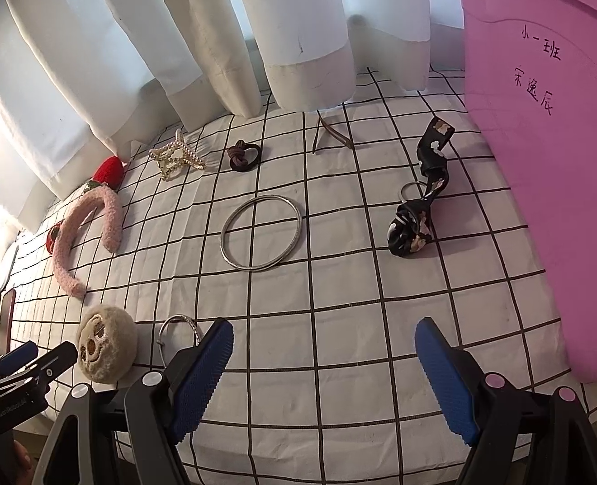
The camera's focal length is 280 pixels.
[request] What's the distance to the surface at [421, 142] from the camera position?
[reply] 207mm.
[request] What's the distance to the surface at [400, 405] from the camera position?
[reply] 136mm.
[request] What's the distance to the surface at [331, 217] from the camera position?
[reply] 216mm.
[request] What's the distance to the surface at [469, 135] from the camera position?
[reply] 223mm.
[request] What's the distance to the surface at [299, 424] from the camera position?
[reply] 146mm.
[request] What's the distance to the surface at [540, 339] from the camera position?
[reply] 124mm.
